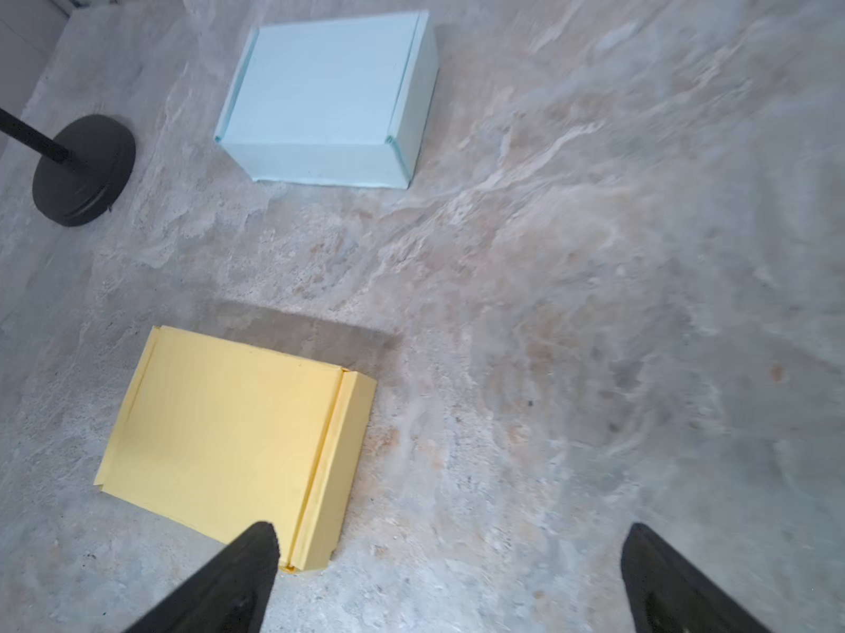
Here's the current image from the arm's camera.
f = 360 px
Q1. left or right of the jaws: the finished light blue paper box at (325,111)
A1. In the photo, the finished light blue paper box at (325,111) is found to the left of the gripper.

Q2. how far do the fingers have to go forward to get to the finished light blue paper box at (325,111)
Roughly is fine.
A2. Measured along the approach axis, the fingertips are short of the finished light blue paper box at (325,111) by 24 cm.

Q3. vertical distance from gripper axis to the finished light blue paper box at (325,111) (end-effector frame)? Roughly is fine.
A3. Aligning the fingers with the finished light blue paper box at (325,111), as seen in the wrist camera, takes a vertical move of 11 cm up.

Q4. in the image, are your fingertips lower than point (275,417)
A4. Yes.

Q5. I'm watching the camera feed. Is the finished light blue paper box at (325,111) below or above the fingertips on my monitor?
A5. In the shot, the finished light blue paper box at (325,111) is above the fingertips.

